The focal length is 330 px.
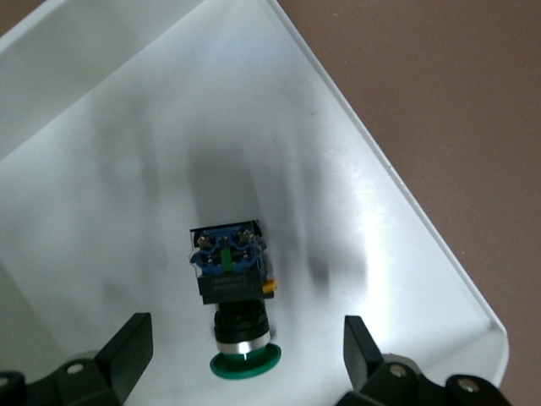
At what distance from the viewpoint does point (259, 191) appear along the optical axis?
193 millimetres

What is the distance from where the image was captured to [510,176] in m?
0.24

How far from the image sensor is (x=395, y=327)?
7.57 inches

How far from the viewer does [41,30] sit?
0.13m

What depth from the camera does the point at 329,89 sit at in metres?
0.19

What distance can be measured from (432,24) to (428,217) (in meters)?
0.14

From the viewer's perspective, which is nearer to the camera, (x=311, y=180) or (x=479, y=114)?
(x=311, y=180)

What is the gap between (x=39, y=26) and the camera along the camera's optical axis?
13.2cm

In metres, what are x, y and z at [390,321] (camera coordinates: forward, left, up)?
(0.192, -0.069, -0.069)

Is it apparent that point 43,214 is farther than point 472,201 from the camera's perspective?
No

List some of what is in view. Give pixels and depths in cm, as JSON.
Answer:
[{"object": "button", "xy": [232, 292], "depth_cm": 16.6}]

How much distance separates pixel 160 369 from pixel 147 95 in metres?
0.17

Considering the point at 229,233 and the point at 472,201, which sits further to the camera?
the point at 472,201

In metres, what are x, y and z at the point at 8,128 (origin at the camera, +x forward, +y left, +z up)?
(0.178, 0.145, 0.041)

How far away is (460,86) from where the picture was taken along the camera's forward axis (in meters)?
0.24

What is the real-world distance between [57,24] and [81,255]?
5.06 inches

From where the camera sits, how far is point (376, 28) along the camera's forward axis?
0.24 metres

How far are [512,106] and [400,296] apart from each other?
0.553 ft
